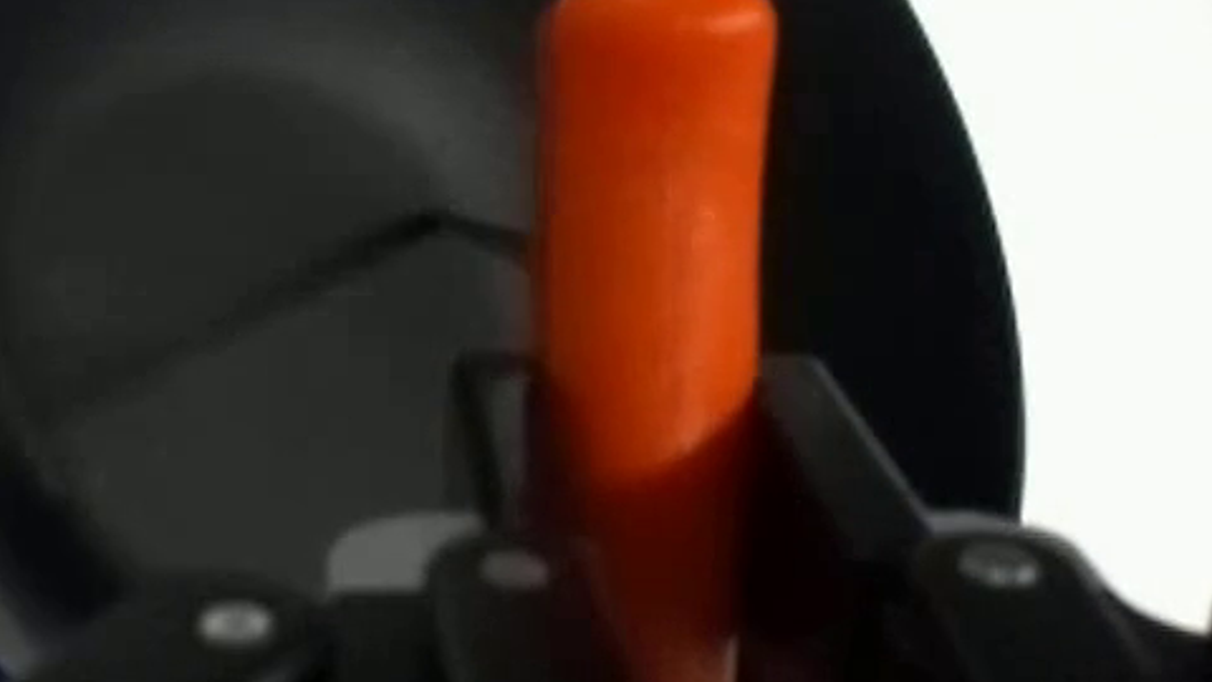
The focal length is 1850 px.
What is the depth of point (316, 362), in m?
0.28
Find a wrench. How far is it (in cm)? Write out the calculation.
Position in the image: (657, 162)
Endpoints: (538, 348), (757, 354)
Span in the image = √((757 - 538)² + (354 - 348)²) = 219 px
Real span ≈ 1.8 cm
Depth = focal length × real span / span in the image = 1850 × 1.8 / 219 = 15.2 cm
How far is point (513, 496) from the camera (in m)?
0.15
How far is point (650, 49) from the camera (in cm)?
14.4
